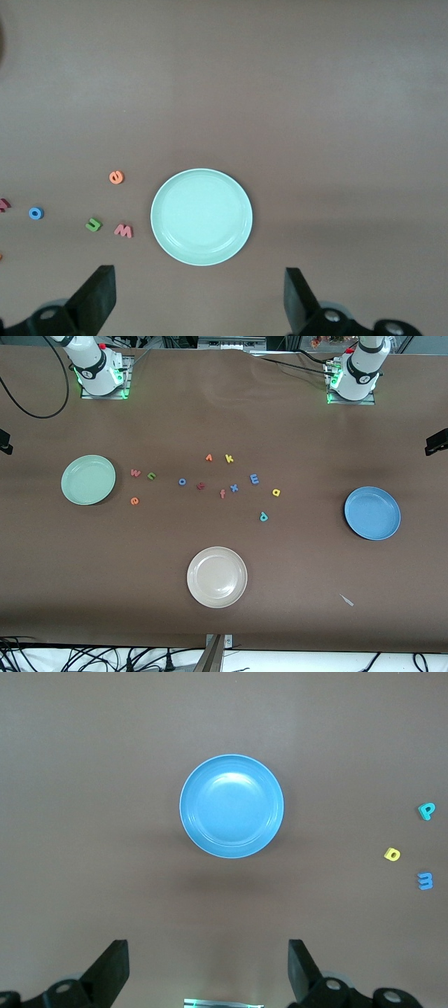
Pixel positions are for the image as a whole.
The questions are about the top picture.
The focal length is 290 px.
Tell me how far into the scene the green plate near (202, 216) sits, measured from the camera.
58.2 centimeters

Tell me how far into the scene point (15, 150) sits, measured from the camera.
56.5 centimeters

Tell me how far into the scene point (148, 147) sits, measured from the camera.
56.5 centimeters

